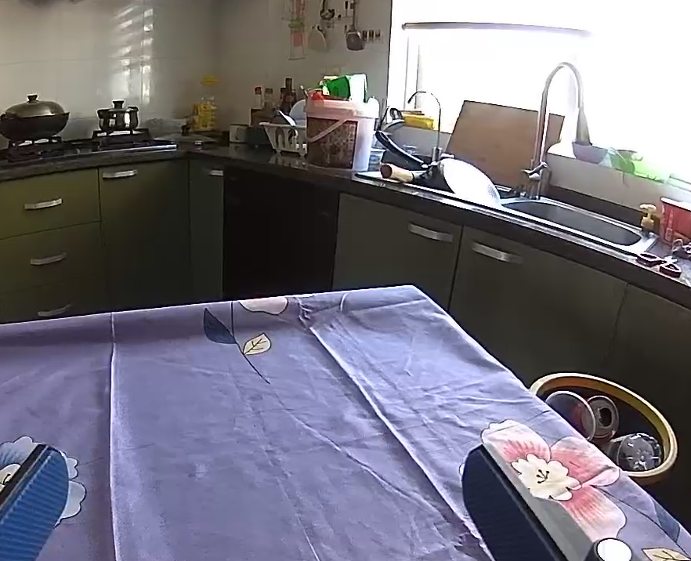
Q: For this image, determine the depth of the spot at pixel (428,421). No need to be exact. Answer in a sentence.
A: The spot at pixel (428,421) lies at roughly 17 inches from the camera.
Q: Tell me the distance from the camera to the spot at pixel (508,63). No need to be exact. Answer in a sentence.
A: The distance between the camera and the spot at pixel (508,63) comes out to 61 inches.
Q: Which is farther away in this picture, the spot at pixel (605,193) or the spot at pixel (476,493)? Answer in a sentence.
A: Ranking the spot at pixel (605,193) and the spot at pixel (476,493) by depth, the farther comes out as the spot at pixel (605,193).
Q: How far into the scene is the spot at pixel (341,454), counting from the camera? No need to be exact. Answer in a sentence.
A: From the lens, the spot at pixel (341,454) is about 15 inches away.
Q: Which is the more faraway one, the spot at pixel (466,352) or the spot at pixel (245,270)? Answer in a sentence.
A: When the spot at pixel (466,352) and the spot at pixel (245,270) are compared by camera distance, the farther is the spot at pixel (245,270).
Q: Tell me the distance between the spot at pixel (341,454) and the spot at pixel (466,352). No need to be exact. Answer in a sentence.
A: A straight line from the spot at pixel (341,454) to the spot at pixel (466,352) would be 10 inches long.
